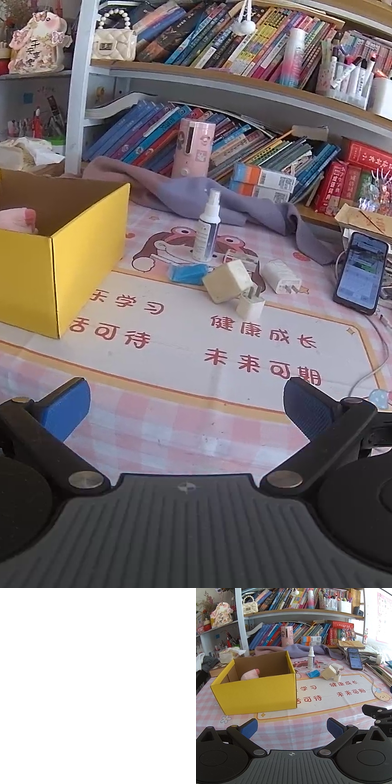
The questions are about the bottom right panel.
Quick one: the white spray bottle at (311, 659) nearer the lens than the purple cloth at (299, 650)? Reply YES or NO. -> YES.
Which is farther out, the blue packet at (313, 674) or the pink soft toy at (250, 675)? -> The blue packet.
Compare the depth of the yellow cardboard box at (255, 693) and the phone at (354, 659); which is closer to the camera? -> The yellow cardboard box.
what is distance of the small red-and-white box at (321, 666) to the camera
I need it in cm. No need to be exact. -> Roughly 56 cm.
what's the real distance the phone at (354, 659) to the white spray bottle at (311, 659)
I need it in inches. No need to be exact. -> Roughly 11 in.
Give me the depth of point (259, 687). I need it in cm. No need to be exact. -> Roughly 27 cm.
